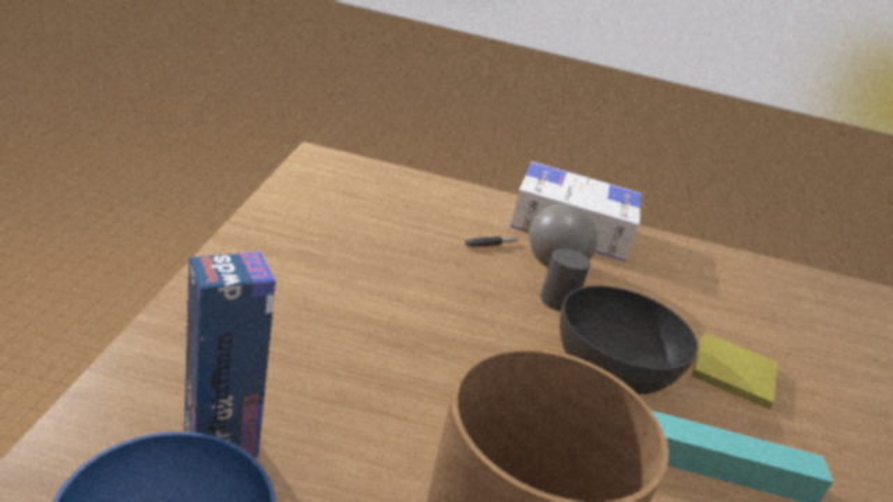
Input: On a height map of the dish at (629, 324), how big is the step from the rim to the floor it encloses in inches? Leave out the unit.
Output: 1
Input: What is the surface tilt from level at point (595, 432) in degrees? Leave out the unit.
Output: 89
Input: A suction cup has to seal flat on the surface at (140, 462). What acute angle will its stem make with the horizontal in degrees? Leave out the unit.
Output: 27
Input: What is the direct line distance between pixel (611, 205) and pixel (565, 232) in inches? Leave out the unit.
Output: 4
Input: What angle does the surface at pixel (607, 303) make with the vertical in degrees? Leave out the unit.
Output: 14
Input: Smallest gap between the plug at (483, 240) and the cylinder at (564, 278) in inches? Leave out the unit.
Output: 3
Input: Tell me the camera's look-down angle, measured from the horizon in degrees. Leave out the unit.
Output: 29
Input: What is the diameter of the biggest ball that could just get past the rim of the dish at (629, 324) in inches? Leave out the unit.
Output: 4
